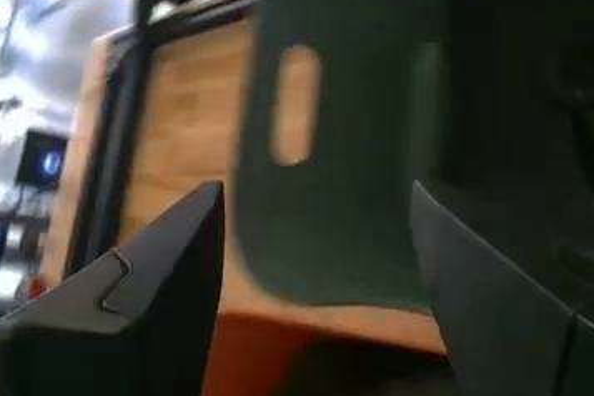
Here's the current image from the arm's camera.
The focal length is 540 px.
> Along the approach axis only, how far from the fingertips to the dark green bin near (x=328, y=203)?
Approx. 6 in.
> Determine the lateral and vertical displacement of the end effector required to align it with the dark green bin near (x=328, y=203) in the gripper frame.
1 in right, 3 in down.
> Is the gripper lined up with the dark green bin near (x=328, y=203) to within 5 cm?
No
